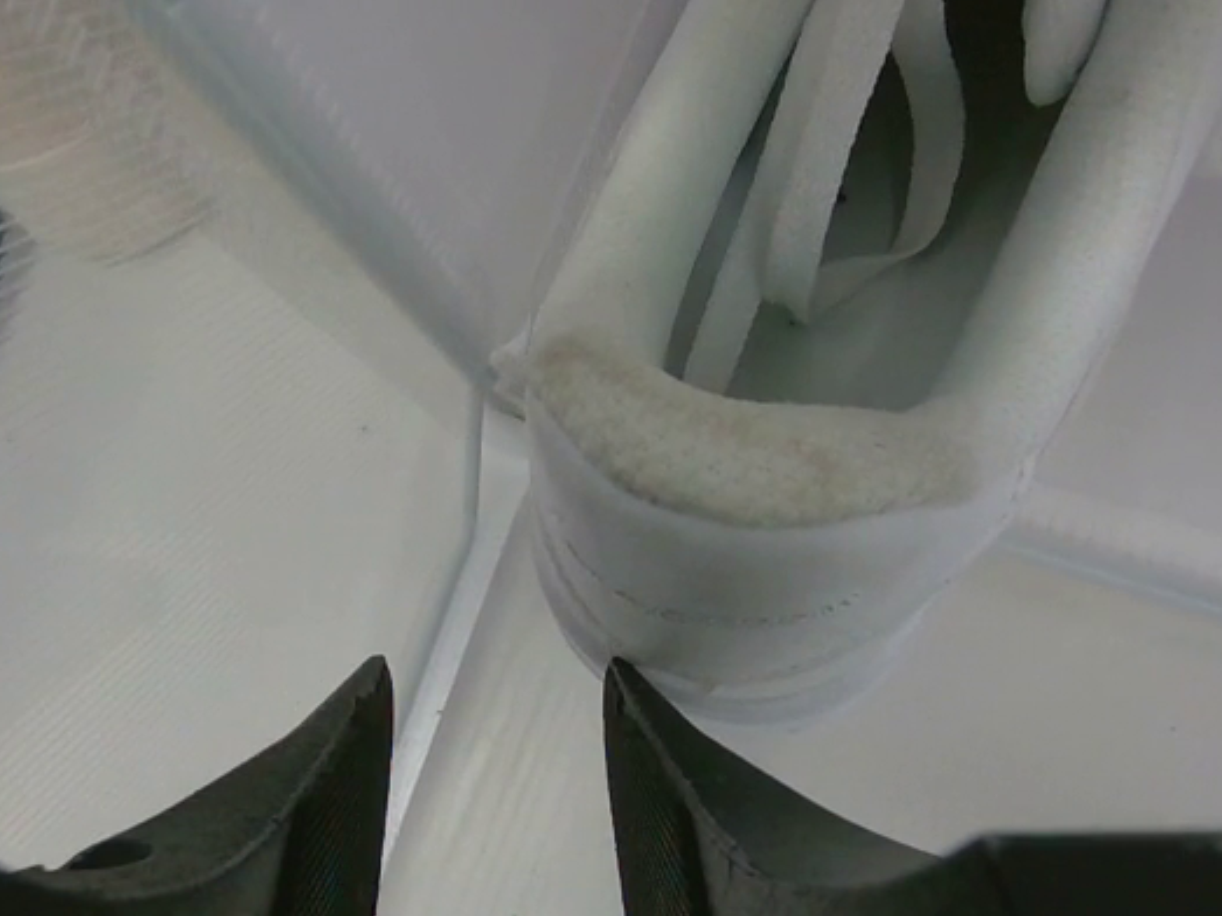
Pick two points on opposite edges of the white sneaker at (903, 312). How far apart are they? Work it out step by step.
True size ≈ 7.1 cm
Edge pixels: (630, 125), (1060, 420)
Apparent size = √((1060 − 630)² + (420 − 125)²) = 521 px
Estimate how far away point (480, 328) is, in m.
0.20
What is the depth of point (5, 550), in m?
0.30
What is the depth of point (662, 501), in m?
0.12
